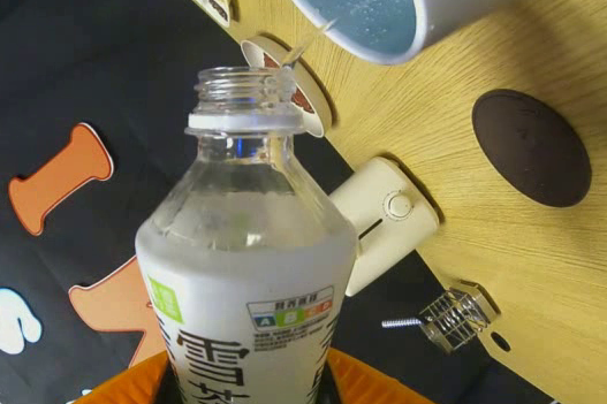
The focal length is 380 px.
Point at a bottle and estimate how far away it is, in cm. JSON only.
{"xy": [245, 310], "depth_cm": 8.5}
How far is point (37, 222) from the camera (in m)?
0.790
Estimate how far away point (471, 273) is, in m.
0.453
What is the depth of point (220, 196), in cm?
9.4
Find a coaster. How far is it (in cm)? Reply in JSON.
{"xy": [530, 147], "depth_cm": 20.0}
